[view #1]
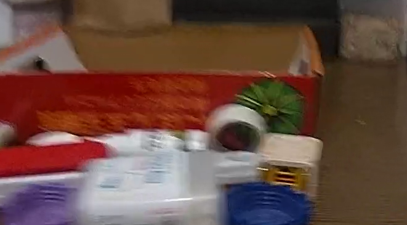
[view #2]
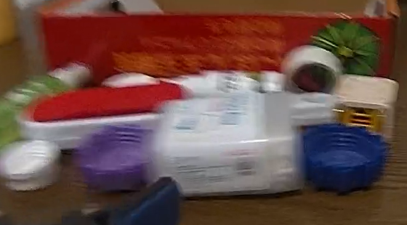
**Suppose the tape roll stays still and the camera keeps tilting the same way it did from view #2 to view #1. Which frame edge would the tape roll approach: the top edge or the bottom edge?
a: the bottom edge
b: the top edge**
a

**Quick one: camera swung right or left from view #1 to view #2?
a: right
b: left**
b

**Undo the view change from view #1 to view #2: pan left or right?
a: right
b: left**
a

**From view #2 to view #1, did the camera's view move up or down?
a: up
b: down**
a

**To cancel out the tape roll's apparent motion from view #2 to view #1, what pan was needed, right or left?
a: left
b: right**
a

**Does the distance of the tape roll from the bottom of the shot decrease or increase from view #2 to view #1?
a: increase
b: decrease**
b

